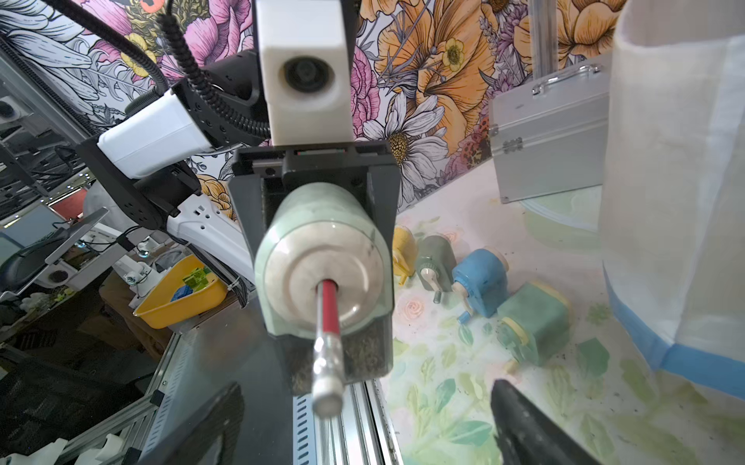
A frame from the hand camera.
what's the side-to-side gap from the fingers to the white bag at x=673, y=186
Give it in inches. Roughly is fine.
right 7
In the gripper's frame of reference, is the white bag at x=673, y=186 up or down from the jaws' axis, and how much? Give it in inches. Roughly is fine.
up 2
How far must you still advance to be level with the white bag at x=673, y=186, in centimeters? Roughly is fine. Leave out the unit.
10
